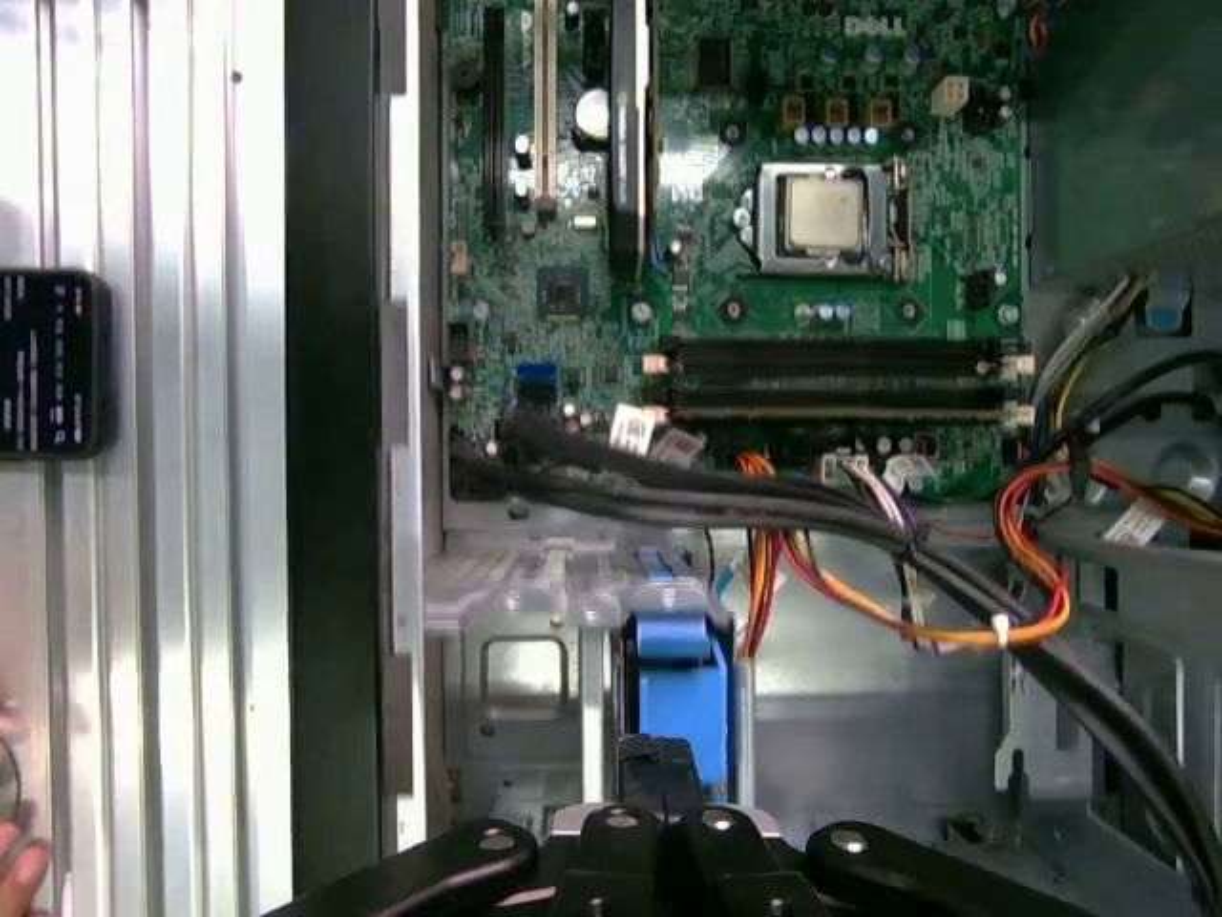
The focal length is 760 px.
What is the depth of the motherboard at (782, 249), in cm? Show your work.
Actual size ≈ 24.3 cm
Opposite edges: (449, 249), (1022, 249)
Size in the image = 1022 − 449 = 573 px
Distance from the camera = focal length × actual size / size in the image = 760 × 24.3 / 573 = 32.2 cm
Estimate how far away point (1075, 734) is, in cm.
27.8
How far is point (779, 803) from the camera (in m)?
0.33
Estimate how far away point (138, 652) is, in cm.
32.7
